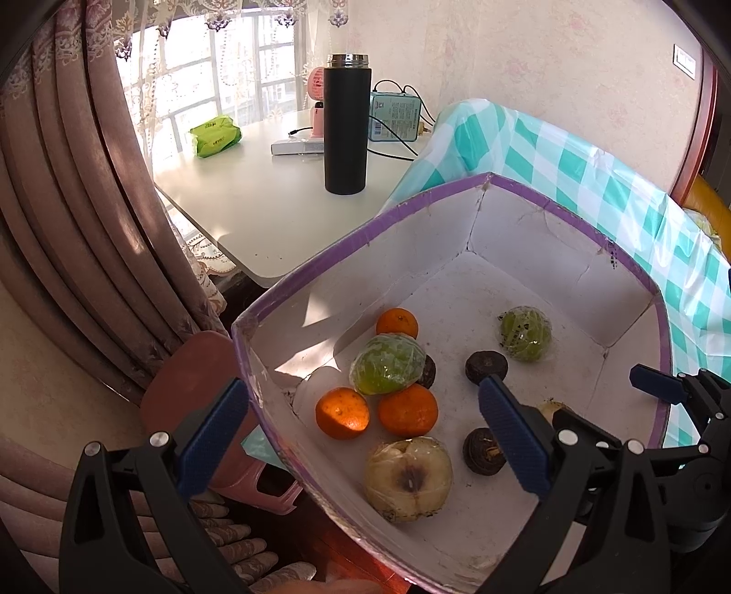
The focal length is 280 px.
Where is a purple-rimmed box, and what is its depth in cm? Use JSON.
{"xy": [480, 246], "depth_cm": 33.9}
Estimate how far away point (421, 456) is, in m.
0.173
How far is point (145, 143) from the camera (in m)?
0.449
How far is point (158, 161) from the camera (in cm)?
68.5
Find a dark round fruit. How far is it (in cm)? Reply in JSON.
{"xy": [483, 363], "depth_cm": 23.0}
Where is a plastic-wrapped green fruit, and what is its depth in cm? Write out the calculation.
Pixel: (389, 363)
Opposite edges: (352, 364), (424, 364)
Apparent span = 424 - 352 = 72 px
Physical span ≈ 5.5 cm
Depth = focal length · physical span / apparent span = 280 · 5.5 / 72 = 21.4 cm
